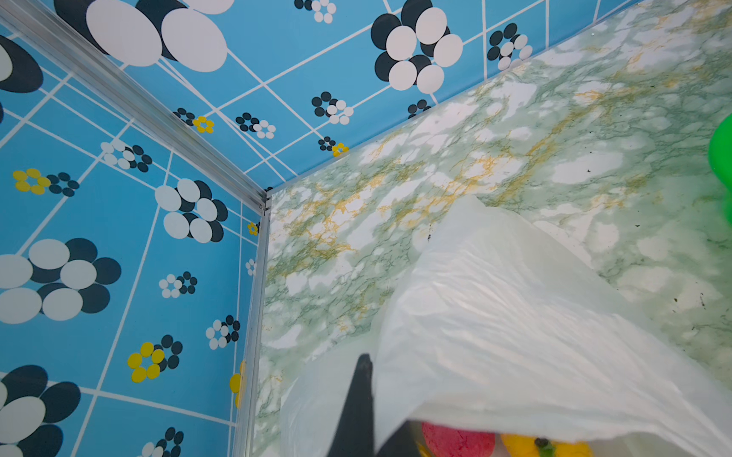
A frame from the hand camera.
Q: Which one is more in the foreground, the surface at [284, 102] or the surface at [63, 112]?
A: surface at [63, 112]
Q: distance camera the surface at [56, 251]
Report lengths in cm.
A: 35.6
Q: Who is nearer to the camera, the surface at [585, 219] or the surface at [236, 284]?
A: surface at [585, 219]
